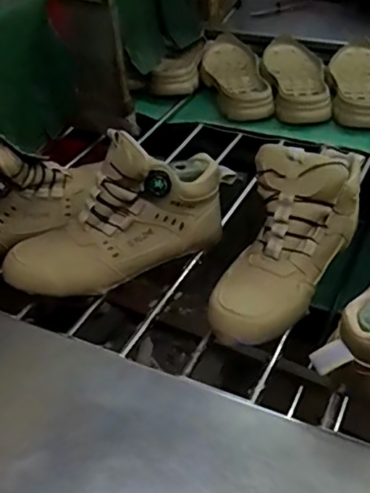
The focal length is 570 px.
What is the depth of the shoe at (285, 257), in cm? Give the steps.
Edge pixels: (323, 146), (258, 344)
Actual span across the view ~ 21.9 cm
Apparent span = sqrt((323 - 258)**2 + (344 - 146)**2) = 208 px
Distance = focal length * actual span / apparent span = 570 * 21.9 / 208 = 60.0 cm
